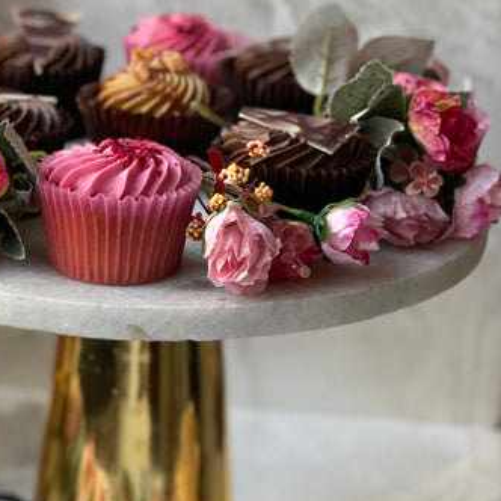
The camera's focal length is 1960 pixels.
Is it the marble cake stand or the cupcake near (116, 210) that's farther from the camera?
=> The marble cake stand, by depth.
Need depth of the white marble round top from the camera. (in inches)
=> The camera is 31 in from the white marble round top.
What's the camera depth reading for the chocolate frosted cupcake near (299, 156) in inches?
=> The camera is 32 in from the chocolate frosted cupcake near (299, 156).
Which sits closer to the camera, point (192, 447) or point (234, 298), in this frame?
=> I'd say point (234, 298).
Compute the depth of point (68, 62) in camera coordinates. (in inches)
=> 38 in.
